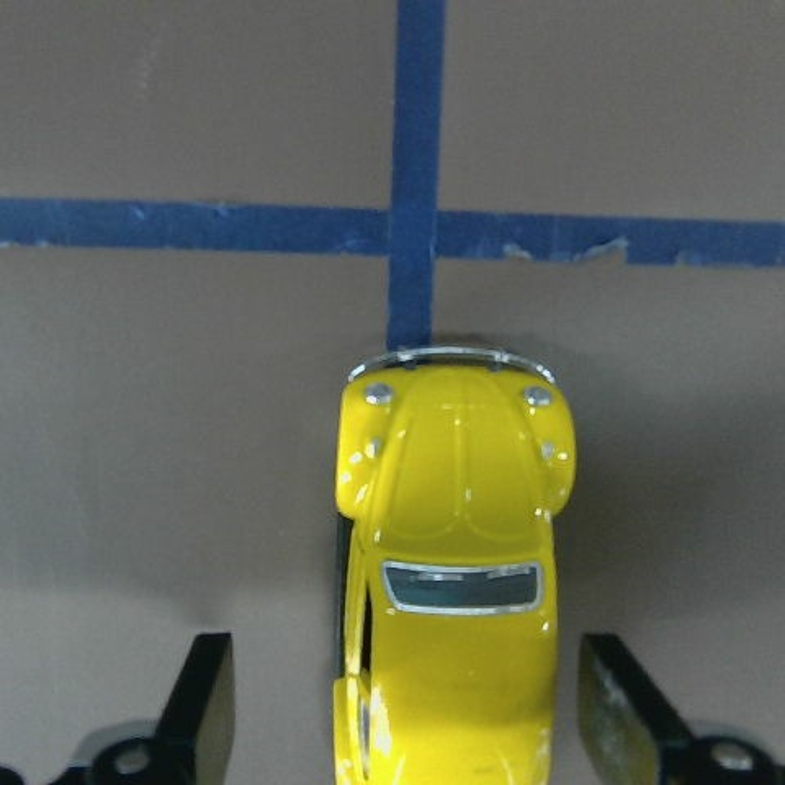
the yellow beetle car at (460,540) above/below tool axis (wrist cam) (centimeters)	up 3
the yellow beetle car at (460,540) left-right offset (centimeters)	right 1
